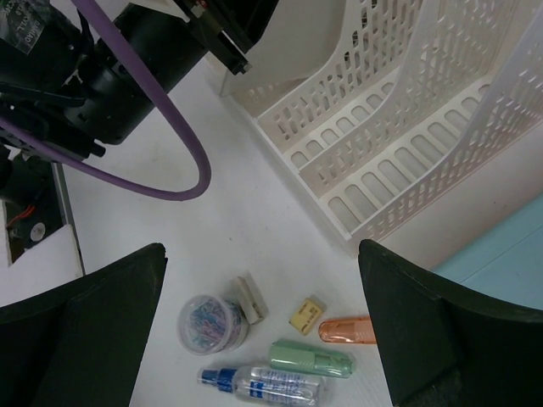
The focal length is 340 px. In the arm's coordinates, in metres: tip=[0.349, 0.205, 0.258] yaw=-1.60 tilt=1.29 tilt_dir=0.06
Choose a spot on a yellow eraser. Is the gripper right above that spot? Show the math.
Yellow eraser: at (310, 311)
Spot straight below the gripper: (330, 306)
Offset right in the image ≈ -0.021 m
Offset up in the image ≈ -0.006 m
Image right, in the arm's axes = (cos(yaw), sin(yaw)) = (cos(-1.60), sin(-1.60)) = (-0.029, -1.000)
Image up, in the arm's axes = (-sin(yaw), cos(yaw)) = (1.000, -0.029)
Move = offset right * image right + offset up * image up = -0.021 * (-0.029, -1.000) + (-0.006) * (1.000, -0.029) = (-0.005, 0.021) m
Target = tip + move = (0.349, 0.205) + (-0.005, 0.021) = (0.344, 0.226) m
Distance to move = sqrt((-0.005)^2 + 0.021^2) = 0.022 m
Lined up (within 0.02 m)? 0.022 >= 0.02, so no
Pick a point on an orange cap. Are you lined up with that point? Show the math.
Orange cap: at (348, 330)
Spot straight below the gripper: (330, 306)
Offset right in the image ≈ 0.017 m
Offset up in the image ≈ -0.026 m
Image right, in the arm's axes = (cos(yaw), sin(yaw)) = (cos(-1.60), sin(-1.60)) = (-0.029, -1.000)
Image up, in the arm's axes = (-sin(yaw), cos(yaw)) = (1.000, -0.029)
Move = offset right * image right + offset up * image up = 0.017 * (-0.029, -1.000) + (-0.026) * (1.000, -0.029) = (-0.026, -0.016) m
Target = tip + move = (0.349, 0.205) + (-0.026, -0.016) = (0.323, 0.189) m
Distance to move = sqrt((-0.026)^2 + (-0.016)^2) = 0.031 m
Lined up (within 0.02 m)? 0.031 >= 0.02, so no
